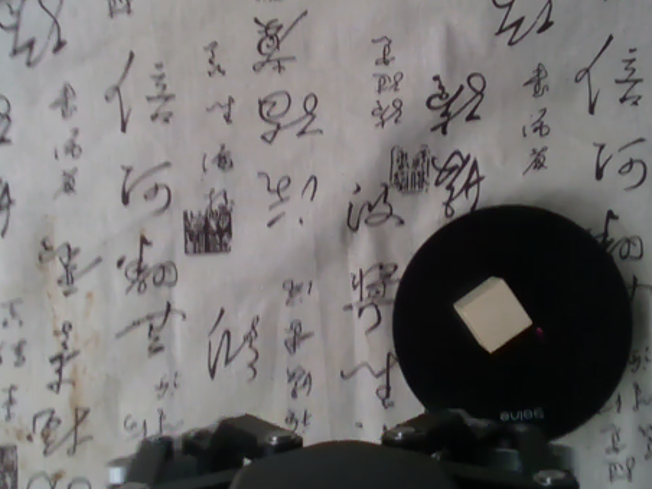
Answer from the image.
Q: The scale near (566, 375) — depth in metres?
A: 0.403
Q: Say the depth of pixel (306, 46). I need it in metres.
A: 0.417
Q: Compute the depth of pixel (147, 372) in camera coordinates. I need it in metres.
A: 0.429
